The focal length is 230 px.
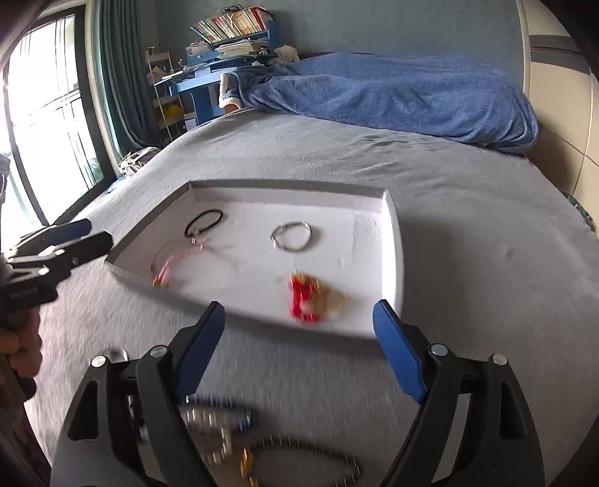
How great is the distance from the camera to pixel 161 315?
0.184 m

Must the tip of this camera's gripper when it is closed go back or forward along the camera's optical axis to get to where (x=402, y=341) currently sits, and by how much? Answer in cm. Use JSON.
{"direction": "back", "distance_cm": 5.2}

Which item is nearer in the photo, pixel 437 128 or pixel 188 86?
pixel 437 128

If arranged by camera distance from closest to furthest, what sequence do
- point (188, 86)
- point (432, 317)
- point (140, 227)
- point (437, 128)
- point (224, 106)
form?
point (432, 317)
point (140, 227)
point (437, 128)
point (224, 106)
point (188, 86)

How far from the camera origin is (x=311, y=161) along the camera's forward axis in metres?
0.429

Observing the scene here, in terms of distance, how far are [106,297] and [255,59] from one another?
1.391 meters

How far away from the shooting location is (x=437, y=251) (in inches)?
8.82

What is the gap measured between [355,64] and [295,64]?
14.35 inches

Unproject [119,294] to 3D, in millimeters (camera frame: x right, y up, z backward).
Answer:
(-204, -56, -205)

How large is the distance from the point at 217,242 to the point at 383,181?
0.281 m

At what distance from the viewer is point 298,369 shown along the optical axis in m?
0.147

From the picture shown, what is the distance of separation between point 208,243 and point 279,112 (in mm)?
837

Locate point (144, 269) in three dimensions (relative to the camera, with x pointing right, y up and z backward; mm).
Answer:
(-180, -28, -228)

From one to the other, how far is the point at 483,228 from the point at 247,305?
32.1cm

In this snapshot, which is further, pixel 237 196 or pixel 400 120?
pixel 400 120

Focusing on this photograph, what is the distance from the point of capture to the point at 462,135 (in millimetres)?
580

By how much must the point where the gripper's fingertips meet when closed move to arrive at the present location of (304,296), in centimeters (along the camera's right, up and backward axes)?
(0.5, -0.3, -4.8)

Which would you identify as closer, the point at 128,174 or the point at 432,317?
the point at 432,317

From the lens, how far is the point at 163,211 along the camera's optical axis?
0.281 metres

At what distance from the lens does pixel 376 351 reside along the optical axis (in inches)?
5.71

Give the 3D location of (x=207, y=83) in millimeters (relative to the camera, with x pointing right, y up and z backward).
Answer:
(-593, 1087, -1178)

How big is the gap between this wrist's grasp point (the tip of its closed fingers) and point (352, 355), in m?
0.061

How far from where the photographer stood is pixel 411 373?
6.5 centimetres

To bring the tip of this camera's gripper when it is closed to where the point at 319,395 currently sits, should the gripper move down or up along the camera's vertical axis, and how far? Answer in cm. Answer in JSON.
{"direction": "down", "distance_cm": 6.4}

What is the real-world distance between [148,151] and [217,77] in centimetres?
73.4

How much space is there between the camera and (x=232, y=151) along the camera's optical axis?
1.712 ft

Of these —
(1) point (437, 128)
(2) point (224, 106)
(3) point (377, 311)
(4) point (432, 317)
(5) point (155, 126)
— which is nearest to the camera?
(3) point (377, 311)
